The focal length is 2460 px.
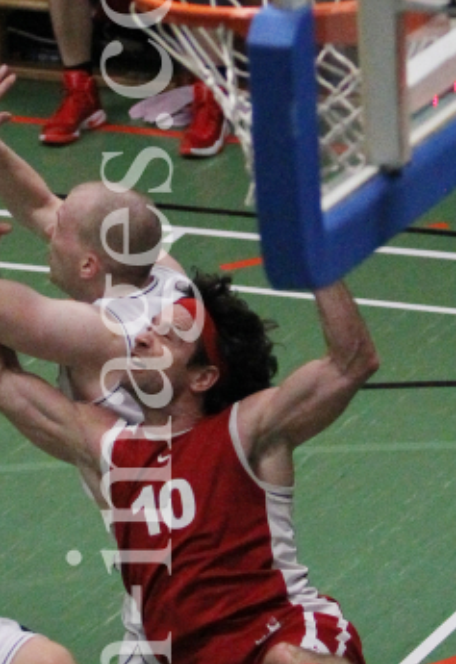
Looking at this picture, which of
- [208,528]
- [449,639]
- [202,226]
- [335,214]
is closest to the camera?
[335,214]

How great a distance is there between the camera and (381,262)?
1124 centimetres

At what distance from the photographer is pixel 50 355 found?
6121mm

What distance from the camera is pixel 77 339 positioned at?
6.09m

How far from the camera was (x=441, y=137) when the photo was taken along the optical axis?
185 inches

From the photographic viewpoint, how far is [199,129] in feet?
40.8

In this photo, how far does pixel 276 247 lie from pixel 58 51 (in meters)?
9.50

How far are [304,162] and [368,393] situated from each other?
5541mm

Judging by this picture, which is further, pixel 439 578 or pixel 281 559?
pixel 439 578

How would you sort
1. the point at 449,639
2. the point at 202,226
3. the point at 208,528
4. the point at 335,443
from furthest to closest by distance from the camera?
the point at 202,226 > the point at 335,443 > the point at 449,639 > the point at 208,528

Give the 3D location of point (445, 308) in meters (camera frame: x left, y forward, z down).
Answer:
(-0.93, 10.64, -0.10)

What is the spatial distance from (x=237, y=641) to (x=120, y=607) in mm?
2532

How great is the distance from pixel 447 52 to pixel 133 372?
63.7 inches

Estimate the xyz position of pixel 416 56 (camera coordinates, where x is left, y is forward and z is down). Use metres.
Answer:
(-0.35, 4.62, -0.51)

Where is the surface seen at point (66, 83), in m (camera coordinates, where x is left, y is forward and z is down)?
(0.83, 12.64, -1.27)

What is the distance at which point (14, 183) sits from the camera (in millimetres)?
6803

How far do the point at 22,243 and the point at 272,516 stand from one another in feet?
18.9

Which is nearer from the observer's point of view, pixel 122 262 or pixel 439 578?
pixel 122 262

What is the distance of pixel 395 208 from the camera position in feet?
15.0

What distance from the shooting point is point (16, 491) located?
30.0ft

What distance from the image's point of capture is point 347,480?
9.10 m

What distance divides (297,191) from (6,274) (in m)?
6.81

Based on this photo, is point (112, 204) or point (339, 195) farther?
point (112, 204)
